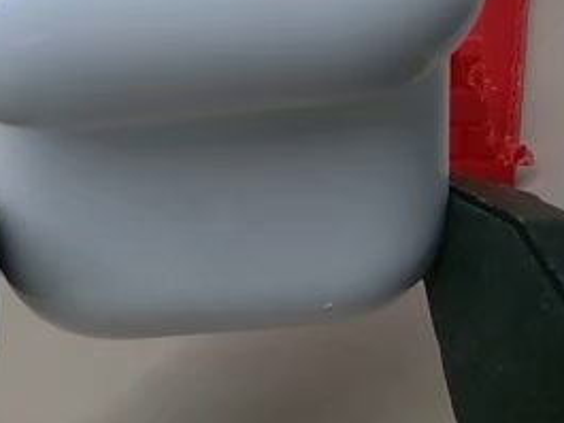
> What depth would a depth sensor at the camera report for pixel (173,143)? Answer in a sentence.
The camera is 8.2 centimeters from pixel (173,143).
> Between pixel (496,117) and pixel (560,339), which is nearer the lens? Answer in a sentence.
Pixel (560,339) is in front.
> Ranking pixel (81,83) and pixel (465,283) by distance from the camera, which comes out farther? Tell me briefly.
Pixel (465,283), by depth.
> Estimate the distance between the camera and pixel (145,222). Tell me briefly.
Roughly 8.5 centimeters.
